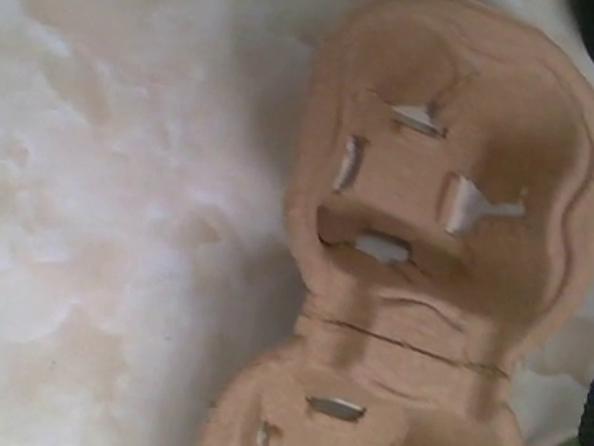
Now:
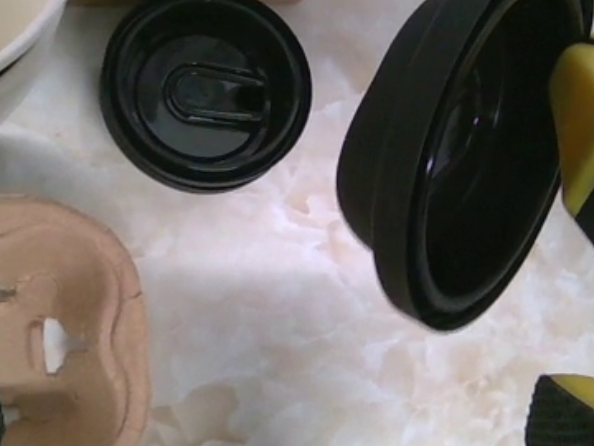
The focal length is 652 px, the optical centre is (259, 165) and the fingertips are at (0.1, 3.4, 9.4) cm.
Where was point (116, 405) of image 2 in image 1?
[547, 283]
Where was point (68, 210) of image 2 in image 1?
[568, 62]
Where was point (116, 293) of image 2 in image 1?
[585, 168]
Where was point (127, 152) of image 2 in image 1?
out of view
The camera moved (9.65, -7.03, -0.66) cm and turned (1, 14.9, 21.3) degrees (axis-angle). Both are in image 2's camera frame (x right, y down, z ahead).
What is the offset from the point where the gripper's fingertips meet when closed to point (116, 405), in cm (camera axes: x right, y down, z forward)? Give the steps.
Match in image 1: (547, 283)
Lens distortion: small
Corrected for the turn = (547, 283) rotated by (-1, -14.9, -21.3) degrees = (388, 210)
Parallax in x = 388 − 116 = 272 px
Pixels from centre = 388 − 259 = 129 px
Depth = (focal length × move right − pixels from centre × move ahead) ÷ parallax = (652 × 9.65 − 129 × (-0.66)) ÷ 272 = (6291.8 − (-85.14)) ÷ 272 = 6376.94 ÷ 272 = 23.4 cm
Right of the camera = (x − centre x) × depth ÷ focal length = (116 − 259) × 23.4 ÷ 652 = -5.1 cm
Down from the camera = (y − centre y) × depth ÷ focal length = (405 − 165) × 23.4 ÷ 652 = 8.6 cm
Offset = (right, down, depth) − fingertips = (-5.1, 8.6, 23.4) − (0.1, 3.4, 9.4) = (-5.2, 5.2, 14.0) cm
If I closed now, would that point be between the fingertips? no
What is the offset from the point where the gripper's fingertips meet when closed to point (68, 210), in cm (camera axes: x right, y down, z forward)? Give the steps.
Match in image 1: (568, 62)
Lens distortion: small
Corrected for the turn = (568, 62) rotated by (-1, -14.9, -21.3) degrees = (332, 13)
Parallax in x = 332 − 68 = 264 px
Pixels from centre = 332 − 259 = 73 px
Depth = (focal length × move right − pixels from centre × move ahead) ÷ parallax = (652 × 9.65 − 73 × (-0.66)) ÷ 264 = (6291.8 − (-48.18)) ÷ 264 = 6339.98 ÷ 264 = 24.0 cm
Right of the camera = (x − centre x) × depth ÷ focal length = (68 − 259) × 24.0 ÷ 652 = -7.0 cm
Down from the camera = (y − centre y) × depth ÷ focal length = (210 − 165) × 24.0 ÷ 652 = 1.7 cm
Offset = (right, down, depth) − fingertips = (-7.0, 1.7, 24.0) − (0.1, 3.4, 9.4) = (-7.1, -1.7, 14.6) cm
If I closed now, would that point be between the fingertips? no
